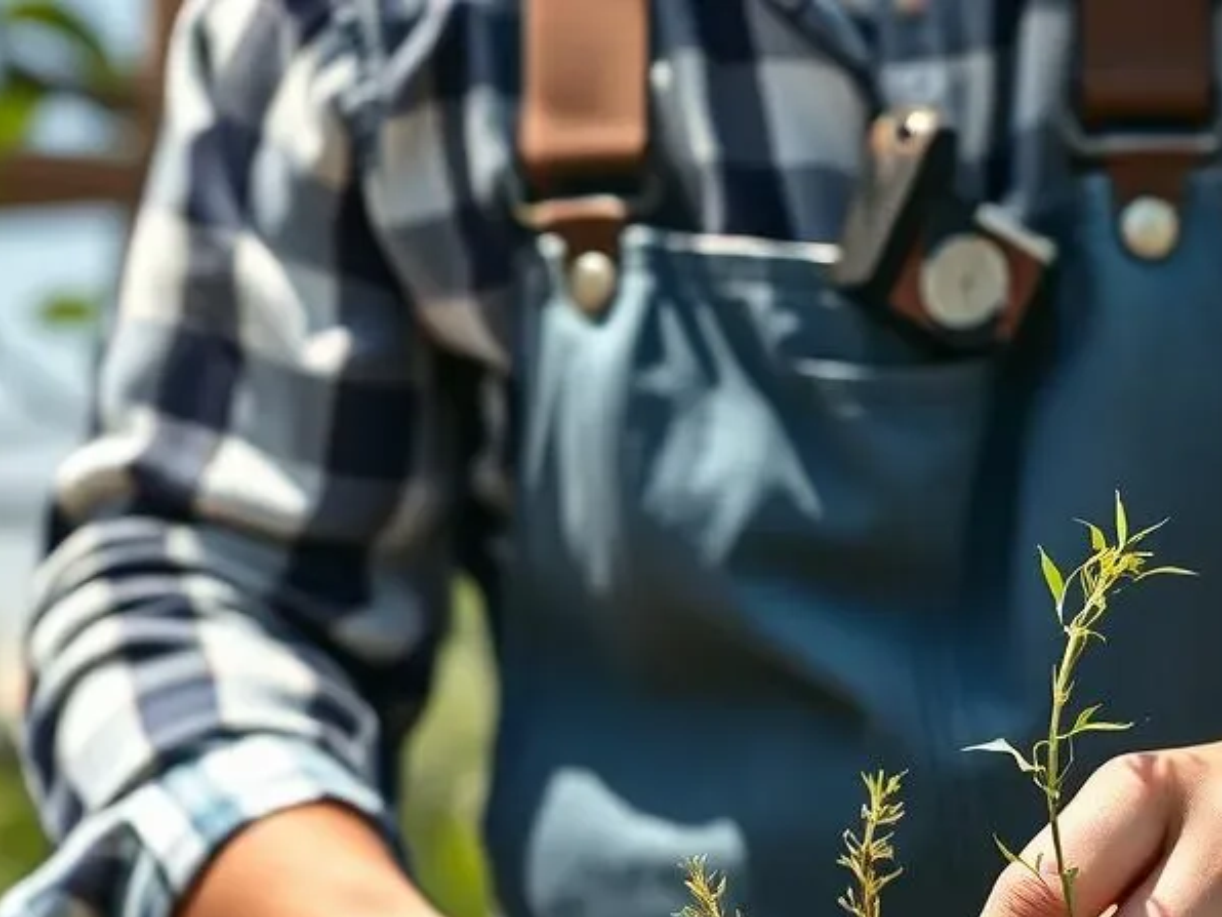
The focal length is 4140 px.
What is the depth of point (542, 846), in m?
1.18
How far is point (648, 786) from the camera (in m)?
1.15
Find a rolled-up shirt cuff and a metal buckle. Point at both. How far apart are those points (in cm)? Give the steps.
Rolled-up shirt cuff: pixel (140, 897), depth: about 110.6 cm
Metal buckle: pixel (1138, 142), depth: about 111.1 cm
Offset in the image plane: about 33.5 cm
Depth offset = 111.1 - 110.6 = 0.5 cm
Total distance = sqrt(offset in the image plane^2 + depth offset^2) = sqrt(33.5^2 + 0.5^2) = 33.5 cm
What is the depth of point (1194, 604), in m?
1.09
